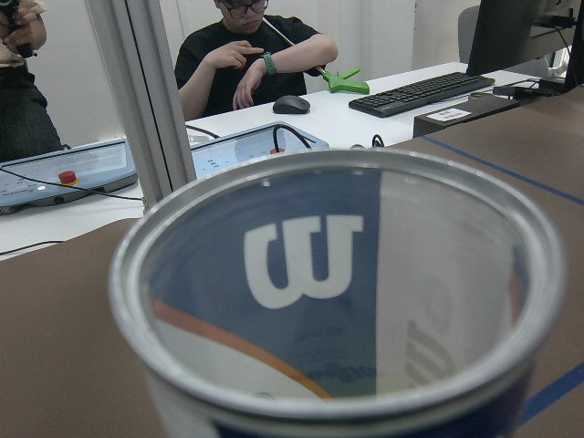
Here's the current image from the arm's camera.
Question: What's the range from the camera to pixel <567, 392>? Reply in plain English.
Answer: It's 27.6 cm away.

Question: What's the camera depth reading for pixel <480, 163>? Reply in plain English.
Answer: 57.5 cm, roughly.

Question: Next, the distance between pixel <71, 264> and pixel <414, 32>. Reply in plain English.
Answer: Looks like 213.4 cm.

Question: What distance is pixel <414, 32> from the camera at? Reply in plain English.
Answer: Depth: 213.2 cm.

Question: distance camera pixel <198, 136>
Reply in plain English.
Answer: 104.6 cm.

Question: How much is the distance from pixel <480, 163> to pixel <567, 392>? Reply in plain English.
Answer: That's roughly 36.2 cm.

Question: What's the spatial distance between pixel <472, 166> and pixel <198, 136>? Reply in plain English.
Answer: They're about 68.5 cm apart.

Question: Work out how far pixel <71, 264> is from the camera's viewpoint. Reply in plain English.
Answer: 44.6 cm, roughly.

